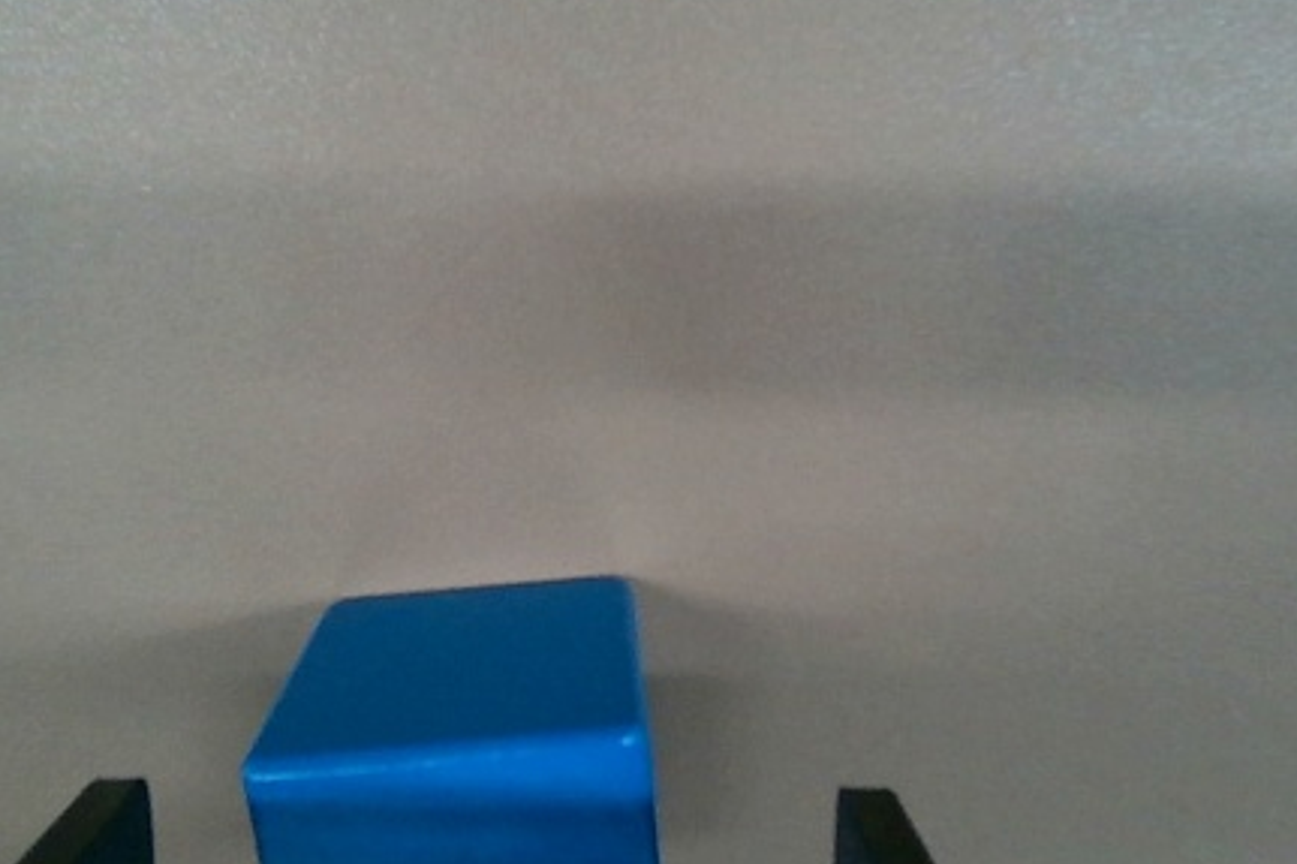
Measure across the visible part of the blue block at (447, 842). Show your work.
Physical size ≈ 4.7 cm
Edge pixels: (260, 858), (653, 826)
Size in the image = √((653 − 260)² + (858 − 826)²) = 394 px
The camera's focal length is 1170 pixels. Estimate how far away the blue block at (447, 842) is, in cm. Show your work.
Distance from the camera = focal length × physical size / size in the image = 1170 × 4.7 / 394 = 14.0 cm
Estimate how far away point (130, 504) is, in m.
0.18
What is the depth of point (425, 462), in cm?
17.8
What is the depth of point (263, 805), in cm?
13.6
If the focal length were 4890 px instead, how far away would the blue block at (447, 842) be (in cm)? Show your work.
Distance from the camera = focal length × physical size / size in the image = 4890 × 4.7 / 394 = 58.3 cm
